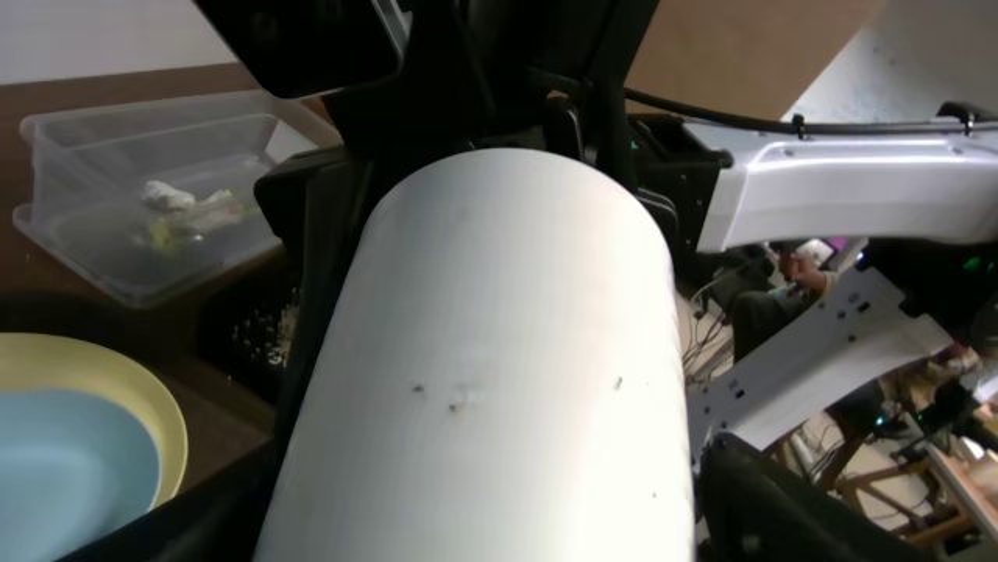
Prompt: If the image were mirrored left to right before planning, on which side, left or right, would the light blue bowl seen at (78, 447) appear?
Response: Right

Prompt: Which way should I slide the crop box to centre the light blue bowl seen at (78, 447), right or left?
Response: Left

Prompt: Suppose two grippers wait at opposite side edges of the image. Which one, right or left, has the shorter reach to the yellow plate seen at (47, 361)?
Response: Left

